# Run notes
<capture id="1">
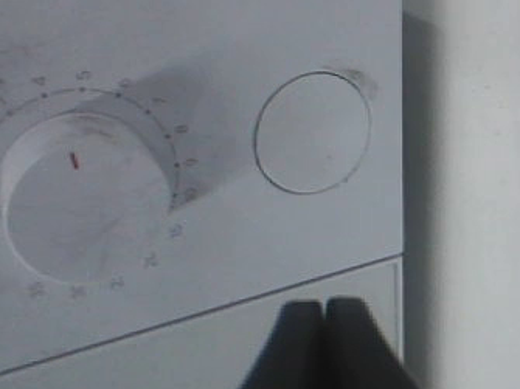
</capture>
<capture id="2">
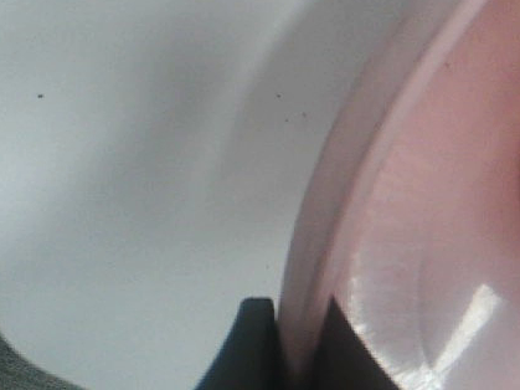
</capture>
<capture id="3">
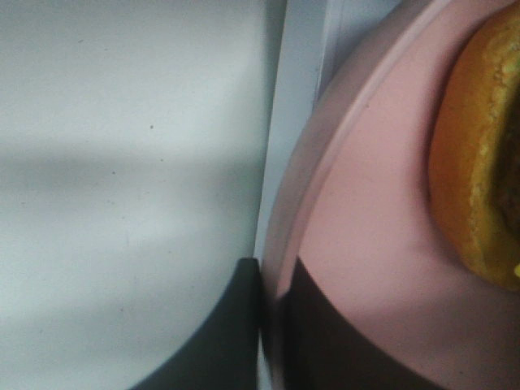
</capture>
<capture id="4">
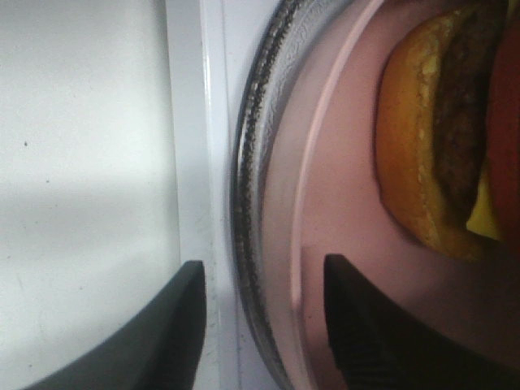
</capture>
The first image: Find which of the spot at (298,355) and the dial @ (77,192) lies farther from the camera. the dial @ (77,192)
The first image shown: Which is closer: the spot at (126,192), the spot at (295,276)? the spot at (126,192)
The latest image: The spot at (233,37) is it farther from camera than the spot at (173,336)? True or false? true
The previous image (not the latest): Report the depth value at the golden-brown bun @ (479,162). ~117 millimetres
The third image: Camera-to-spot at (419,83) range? ~119 millimetres
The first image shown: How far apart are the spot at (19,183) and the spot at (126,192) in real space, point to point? ~23 millimetres
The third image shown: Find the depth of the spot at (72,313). ~172 millimetres
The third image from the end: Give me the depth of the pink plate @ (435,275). ~130 millimetres
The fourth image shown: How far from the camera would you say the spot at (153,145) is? ~173 millimetres
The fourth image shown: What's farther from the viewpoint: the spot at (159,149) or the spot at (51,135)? the spot at (159,149)
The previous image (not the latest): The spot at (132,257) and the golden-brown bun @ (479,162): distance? ~142 millimetres
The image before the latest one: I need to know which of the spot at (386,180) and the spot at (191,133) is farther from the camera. the spot at (191,133)
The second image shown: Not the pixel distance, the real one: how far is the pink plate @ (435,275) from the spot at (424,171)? ~24 millimetres
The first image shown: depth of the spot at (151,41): ~186 millimetres
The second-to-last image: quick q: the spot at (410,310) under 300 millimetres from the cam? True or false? true
